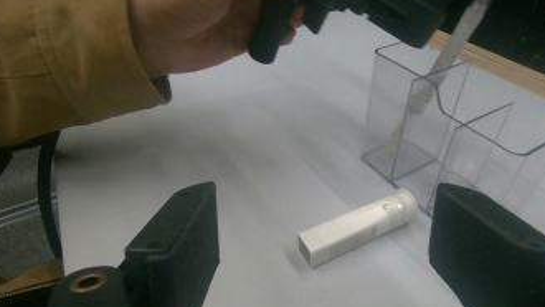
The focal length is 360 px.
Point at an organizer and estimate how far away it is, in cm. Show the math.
Pixel: (469, 122)
Endpoints: (371, 99), (544, 172)
Size in the image = √((544 - 371)² + (172 - 99)²) = 188 px
Physical size ≈ 12.8 cm
Depth = focal length × physical size / size in the image = 360 × 12.8 / 188 = 24.5 cm
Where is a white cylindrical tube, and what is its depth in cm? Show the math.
Pixel: (354, 228)
Endpoints: (351, 211), (365, 241)
Size in the image = √((365 - 351)² + (241 - 211)²) = 33 px
Physical size ≈ 2.3 cm
Depth = focal length × physical size / size in the image = 360 × 2.3 / 33 = 25.1 cm
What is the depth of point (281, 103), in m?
0.407
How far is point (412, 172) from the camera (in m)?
0.279
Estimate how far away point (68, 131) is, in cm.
37.0
